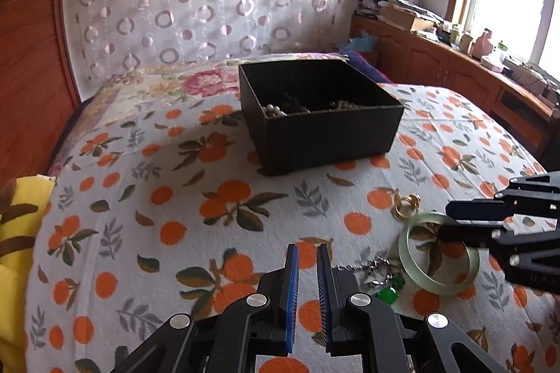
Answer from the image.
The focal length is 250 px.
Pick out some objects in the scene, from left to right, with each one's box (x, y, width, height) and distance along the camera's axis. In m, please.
black box: [239, 59, 165, 116], 0.189 m
jewelry: [263, 104, 24, 14], 0.251 m
jewelry: [283, 93, 27, 20], 0.259 m
jewelry: [330, 100, 35, 10], 0.257 m
jewelry: [336, 257, 69, 38], 0.151 m
jewelry: [375, 272, 30, 33], 0.141 m
green pendant: [376, 287, 22, 18], 0.141 m
wooden cabinet: [377, 36, 32, 47], 1.620 m
cardboard box: [380, 6, 55, 26], 1.365 m
green pendant: [392, 274, 13, 17], 0.148 m
gold ring: [394, 195, 27, 26], 0.193 m
wooden cabinet: [406, 37, 44, 49], 1.347 m
wooden cabinet: [443, 55, 58, 56], 1.139 m
pink bottle: [471, 29, 22, 31], 1.088 m

